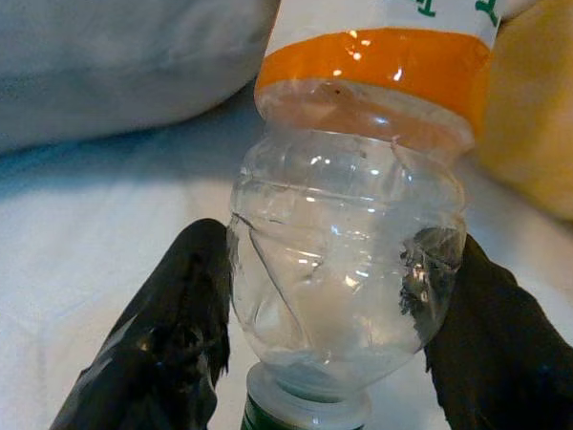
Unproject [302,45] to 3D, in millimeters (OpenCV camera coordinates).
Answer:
(3, -32, 71)

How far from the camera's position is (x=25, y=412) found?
161 mm

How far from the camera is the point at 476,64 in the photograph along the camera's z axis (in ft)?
0.225

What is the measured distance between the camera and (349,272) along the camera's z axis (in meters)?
0.074

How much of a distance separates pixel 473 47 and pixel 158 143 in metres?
0.186

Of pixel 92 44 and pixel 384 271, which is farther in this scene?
pixel 92 44

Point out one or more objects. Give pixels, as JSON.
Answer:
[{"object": "clear bottle", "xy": [353, 237]}]

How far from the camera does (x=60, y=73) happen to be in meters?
0.152

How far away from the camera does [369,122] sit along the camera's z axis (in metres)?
0.071

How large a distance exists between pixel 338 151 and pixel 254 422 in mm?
59

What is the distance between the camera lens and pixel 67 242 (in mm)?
199

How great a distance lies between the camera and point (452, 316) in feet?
0.247

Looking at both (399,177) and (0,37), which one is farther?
(0,37)

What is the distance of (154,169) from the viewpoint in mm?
213

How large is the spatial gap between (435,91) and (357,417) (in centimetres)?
6.7

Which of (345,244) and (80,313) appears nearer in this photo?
(345,244)

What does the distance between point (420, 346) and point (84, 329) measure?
0.500ft

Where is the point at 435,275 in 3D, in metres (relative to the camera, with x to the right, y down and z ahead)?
(0.029, 0.012, 0.074)
